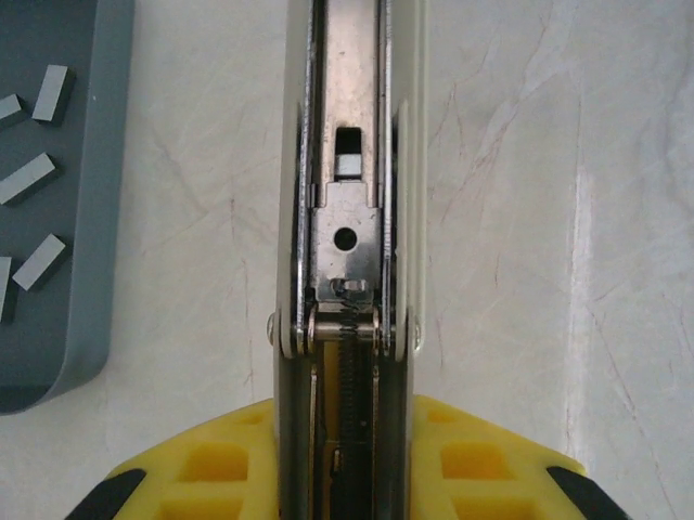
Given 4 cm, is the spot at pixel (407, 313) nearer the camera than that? No
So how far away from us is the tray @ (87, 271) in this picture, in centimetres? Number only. 21.0
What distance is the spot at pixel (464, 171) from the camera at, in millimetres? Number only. 234
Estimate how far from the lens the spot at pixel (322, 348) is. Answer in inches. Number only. 2.9
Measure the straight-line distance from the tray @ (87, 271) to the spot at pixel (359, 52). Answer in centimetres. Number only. 18.9
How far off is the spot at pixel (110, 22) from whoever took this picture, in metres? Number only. 0.235
